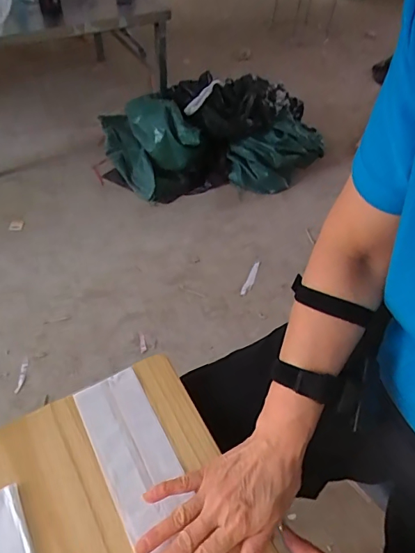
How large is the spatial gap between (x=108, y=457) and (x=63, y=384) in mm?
610

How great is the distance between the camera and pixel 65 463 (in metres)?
0.44

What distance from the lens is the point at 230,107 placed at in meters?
1.39

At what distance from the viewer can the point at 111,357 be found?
106.6 centimetres

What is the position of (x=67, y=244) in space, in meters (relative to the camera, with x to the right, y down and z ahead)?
(-0.409, -0.094, 1.260)

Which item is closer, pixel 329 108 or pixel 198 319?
pixel 198 319

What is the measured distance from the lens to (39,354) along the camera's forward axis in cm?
105.0

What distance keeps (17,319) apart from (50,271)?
16.9 centimetres

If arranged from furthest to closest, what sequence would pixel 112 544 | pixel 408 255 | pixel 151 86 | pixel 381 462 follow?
pixel 151 86, pixel 381 462, pixel 112 544, pixel 408 255

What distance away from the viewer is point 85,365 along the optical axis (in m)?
1.05

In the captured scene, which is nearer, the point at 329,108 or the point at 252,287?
the point at 252,287

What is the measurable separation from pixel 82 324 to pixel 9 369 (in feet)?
0.64

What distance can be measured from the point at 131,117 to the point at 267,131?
0.46m

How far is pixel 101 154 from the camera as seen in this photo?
1469 mm

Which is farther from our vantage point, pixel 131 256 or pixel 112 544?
pixel 131 256

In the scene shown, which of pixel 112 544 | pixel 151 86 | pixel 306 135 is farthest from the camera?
pixel 151 86

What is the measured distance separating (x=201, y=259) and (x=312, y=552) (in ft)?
2.99

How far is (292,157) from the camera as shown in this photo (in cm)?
138.5

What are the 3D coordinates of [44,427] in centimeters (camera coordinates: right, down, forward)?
(-17.4, 16.2, 46.3)

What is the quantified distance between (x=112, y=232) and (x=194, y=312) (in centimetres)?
36.2

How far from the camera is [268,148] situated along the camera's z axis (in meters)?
1.39

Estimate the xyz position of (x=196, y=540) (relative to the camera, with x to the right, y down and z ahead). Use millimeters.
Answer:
(-10, 235, 385)

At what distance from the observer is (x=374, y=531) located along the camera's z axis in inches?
33.13
